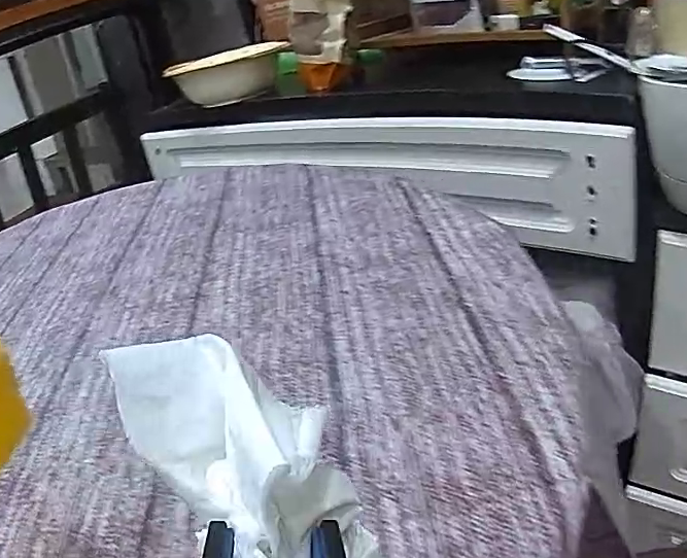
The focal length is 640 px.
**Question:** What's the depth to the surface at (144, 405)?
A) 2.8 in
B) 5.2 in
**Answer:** B)

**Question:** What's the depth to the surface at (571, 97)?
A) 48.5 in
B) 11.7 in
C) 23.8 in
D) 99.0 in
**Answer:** C)

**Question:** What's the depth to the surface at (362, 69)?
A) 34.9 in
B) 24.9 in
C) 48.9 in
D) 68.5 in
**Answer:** A)

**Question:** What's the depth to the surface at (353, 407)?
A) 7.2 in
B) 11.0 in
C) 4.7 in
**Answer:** B)

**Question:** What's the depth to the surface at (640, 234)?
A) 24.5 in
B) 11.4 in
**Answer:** A)

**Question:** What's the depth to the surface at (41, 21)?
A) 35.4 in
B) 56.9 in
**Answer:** A)

